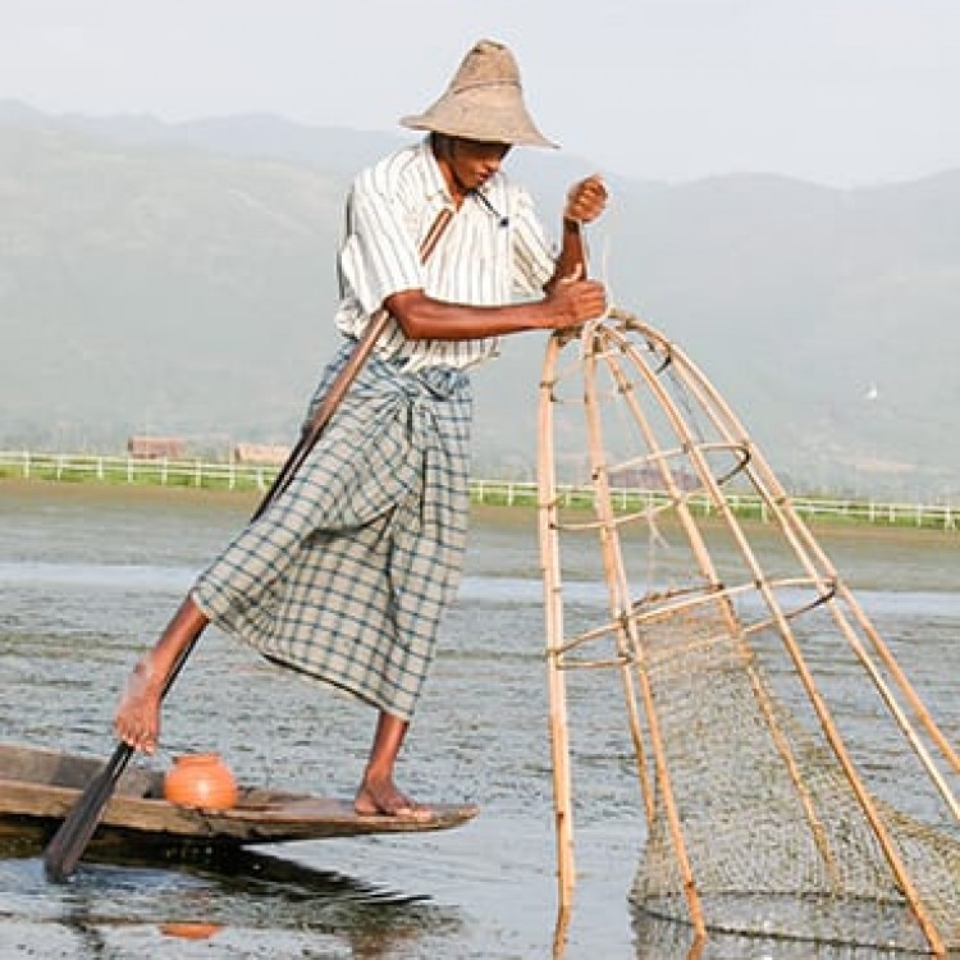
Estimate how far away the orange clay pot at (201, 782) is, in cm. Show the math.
Edge pixels: (163, 782), (237, 782)
Physical size ≈ 19.0 cm
Size in pixels = 237 - 163 = 74 px
Focal length ≈ 4610 px
Distance from the camera = focal length · physical size / size in pixels = 4610 · 19.0 / 74 = 1183.6 cm
